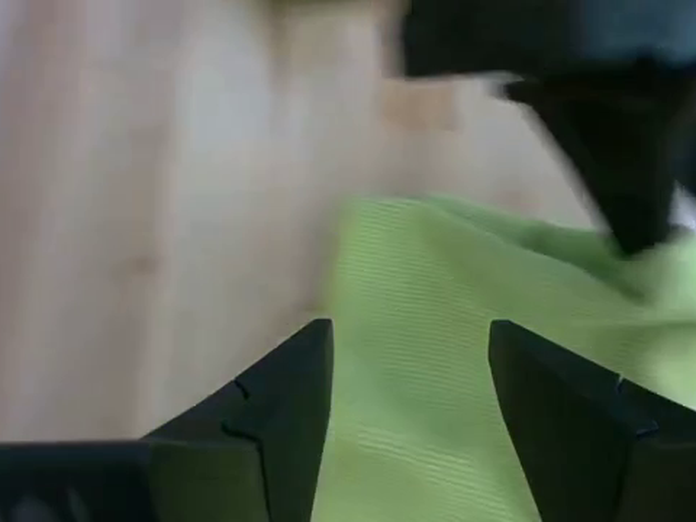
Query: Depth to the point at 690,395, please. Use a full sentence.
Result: The estimated depth of the point at 690,395 from the camera is 199 mm.
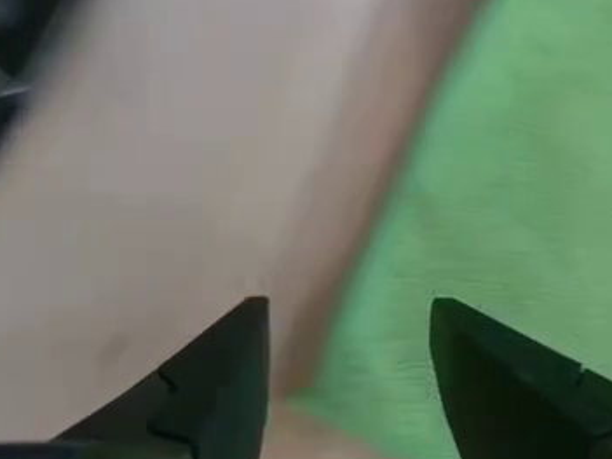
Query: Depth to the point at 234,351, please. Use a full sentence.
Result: The estimated depth of the point at 234,351 from the camera is 80 mm.
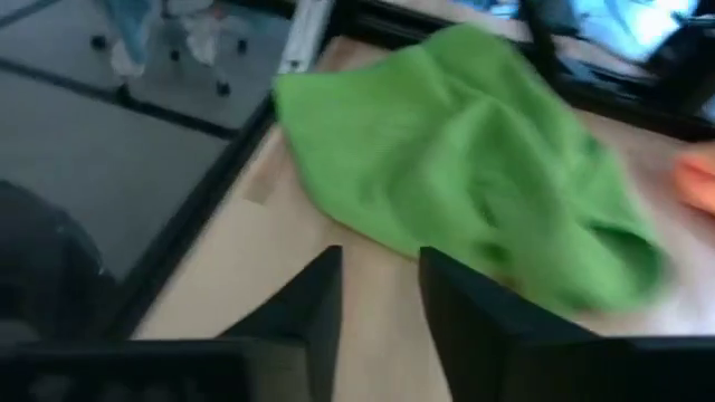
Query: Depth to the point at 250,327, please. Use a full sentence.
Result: The estimated depth of the point at 250,327 from the camera is 60 mm.
